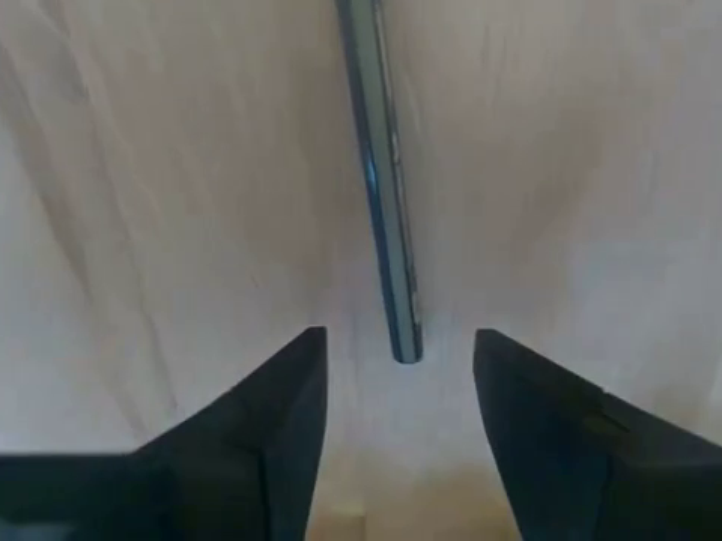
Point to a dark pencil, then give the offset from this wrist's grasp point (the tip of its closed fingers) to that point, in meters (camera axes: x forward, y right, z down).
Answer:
[384, 179], offset (-0.015, -0.008, -0.036)

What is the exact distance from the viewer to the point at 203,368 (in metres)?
0.11

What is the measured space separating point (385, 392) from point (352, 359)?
1.2cm

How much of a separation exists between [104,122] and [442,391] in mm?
91

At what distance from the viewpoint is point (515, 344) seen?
9.1cm

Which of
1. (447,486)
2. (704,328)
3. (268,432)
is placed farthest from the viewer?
(447,486)

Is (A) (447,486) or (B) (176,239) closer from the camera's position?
(B) (176,239)

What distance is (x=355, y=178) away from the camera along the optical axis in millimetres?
94

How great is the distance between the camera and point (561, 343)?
0.359ft

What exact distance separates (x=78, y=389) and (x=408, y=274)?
0.08 metres

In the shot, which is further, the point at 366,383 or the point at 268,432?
the point at 366,383

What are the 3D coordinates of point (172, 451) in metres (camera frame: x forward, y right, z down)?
(0.056, -0.022, 0.021)

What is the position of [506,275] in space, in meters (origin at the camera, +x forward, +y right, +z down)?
(0.102, 0.030, 0.001)

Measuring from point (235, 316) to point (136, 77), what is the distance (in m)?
0.05

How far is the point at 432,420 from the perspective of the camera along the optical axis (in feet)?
0.39

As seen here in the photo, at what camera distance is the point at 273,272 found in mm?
103

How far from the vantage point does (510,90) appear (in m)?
0.09

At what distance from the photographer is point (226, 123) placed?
0.300ft
